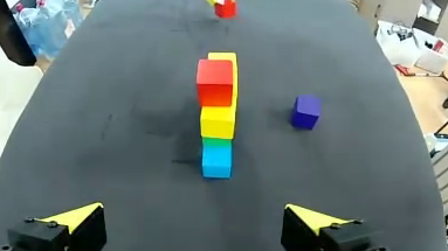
The longest measurement of the red cube at (213,72) is around 40 millimetres.
The true width of the red cube at (213,72) is 28 millimetres.
Of the red cube at (213,72) and the purple cube at (307,107), the one nearer the lens is the red cube.
A string stretched from the purple cube at (307,107) to the red cube at (213,72) would measure 151 millimetres.
The blue cube at (216,154) sits 256 millimetres from the camera.
